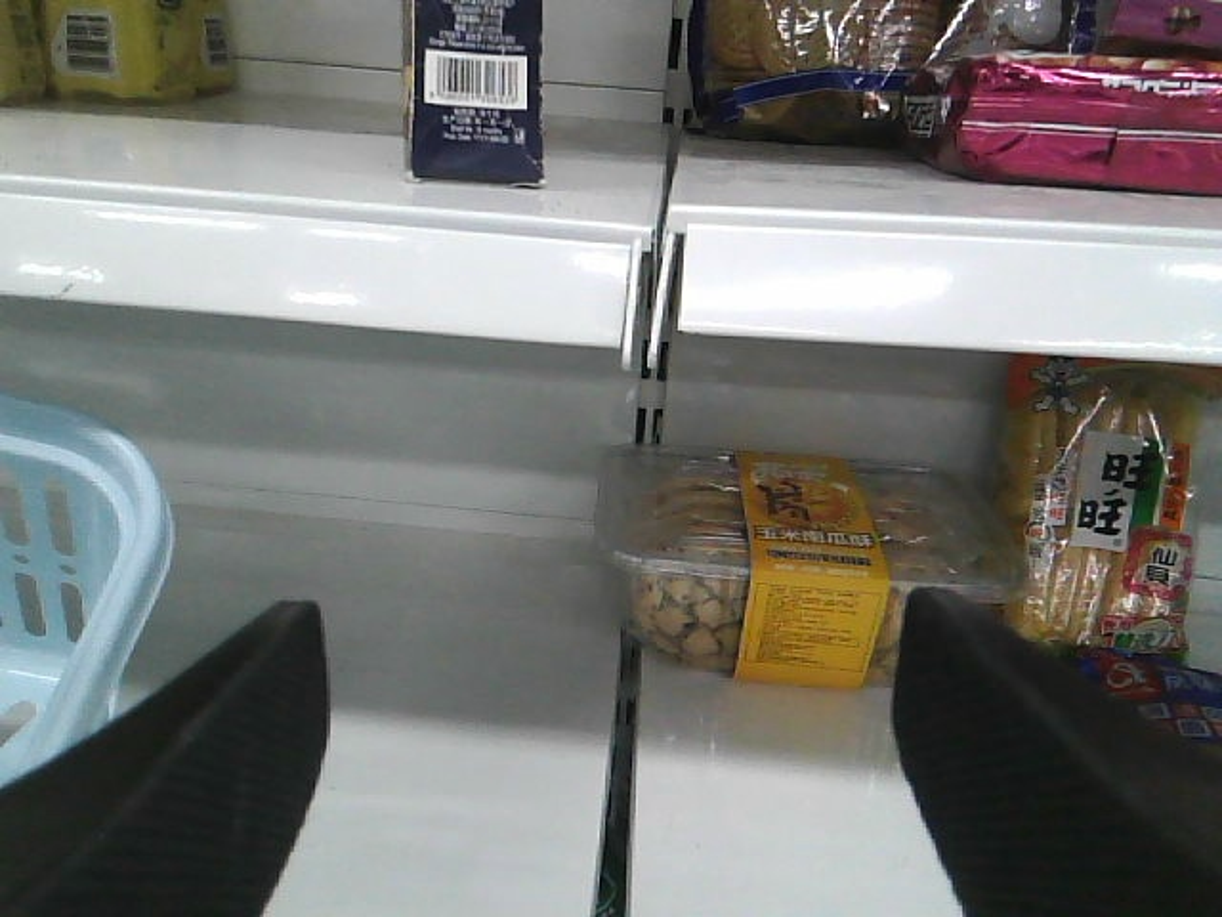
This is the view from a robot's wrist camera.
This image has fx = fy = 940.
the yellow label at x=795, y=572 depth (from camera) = 19.6 in
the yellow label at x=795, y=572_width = 2.9 in
